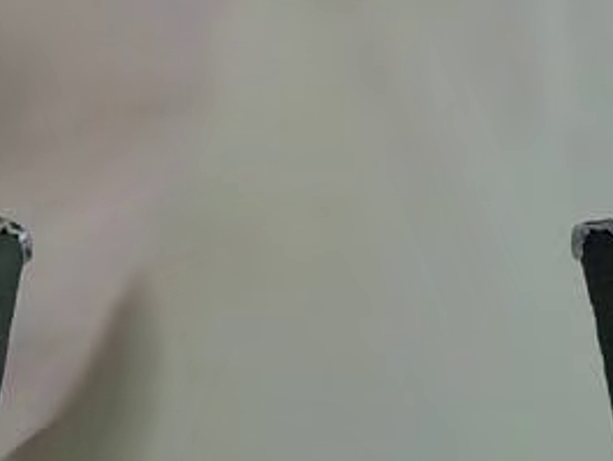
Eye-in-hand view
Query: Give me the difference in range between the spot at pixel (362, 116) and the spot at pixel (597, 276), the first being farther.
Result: 10 centimeters
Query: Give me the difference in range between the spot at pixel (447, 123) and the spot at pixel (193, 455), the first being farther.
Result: 5 centimeters
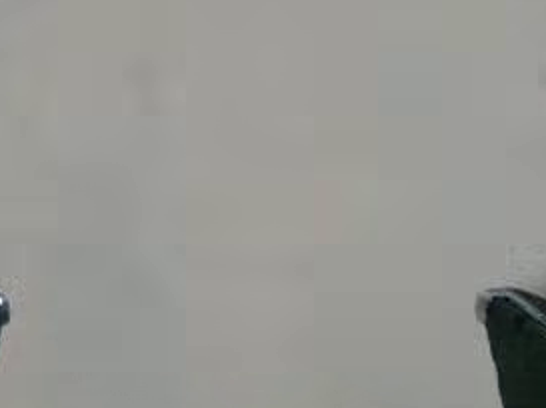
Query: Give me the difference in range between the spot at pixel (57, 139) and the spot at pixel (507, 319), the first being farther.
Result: 73 centimeters
